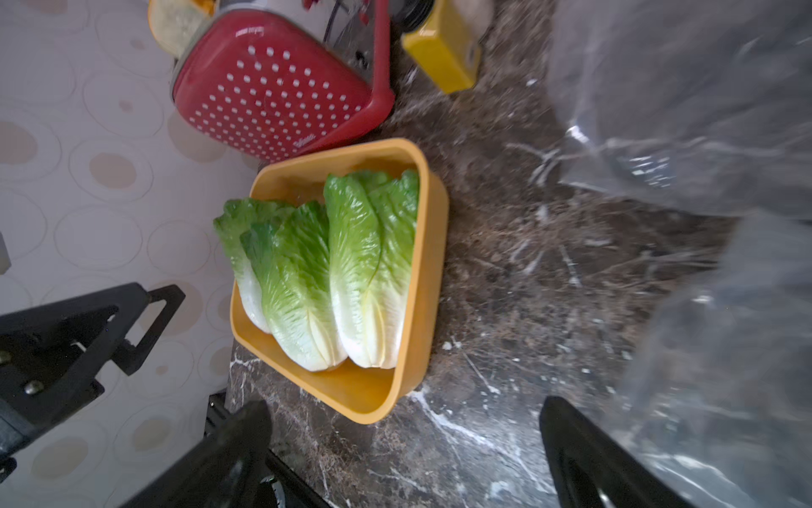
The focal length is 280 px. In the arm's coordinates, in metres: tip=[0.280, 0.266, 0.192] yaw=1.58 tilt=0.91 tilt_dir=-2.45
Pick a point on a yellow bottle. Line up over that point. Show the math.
Yellow bottle: pixel (441, 45)
Where the gripper would land: (544, 356)
Offset right in the image ≈ -0.049 m
Offset up in the image ≈ 0.252 m
Image right, in the arm's axes = (cos(yaw), sin(yaw)) = (cos(1.58), sin(1.58)) = (-0.009, 1.000)
Image up, in the arm's axes = (-sin(yaw), cos(yaw)) = (-1.000, -0.009)
Move = offset right · image right + offset up · image up = -0.049 · (-0.009, 1.000) + 0.252 · (-1.000, -0.009) = (-0.252, -0.051) m
Target = tip + move = (0.280, 0.266) + (-0.252, -0.051) = (0.028, 0.215) m
Distance to move = √((-0.252)² + (-0.051)²) = 0.257 m
Lined up already (within 0.02 m)? 0.257 ≥ 0.02, so no
